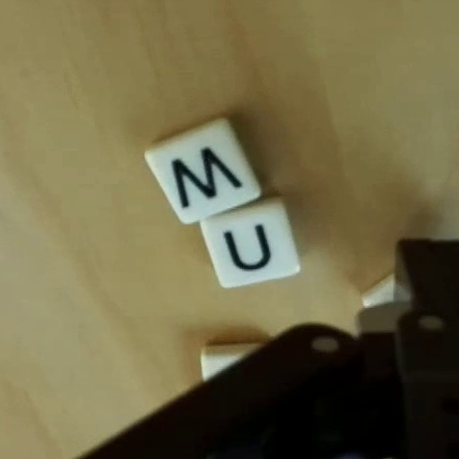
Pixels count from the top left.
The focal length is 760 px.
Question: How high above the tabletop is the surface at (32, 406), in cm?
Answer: 0.0

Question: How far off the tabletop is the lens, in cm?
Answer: 14.4

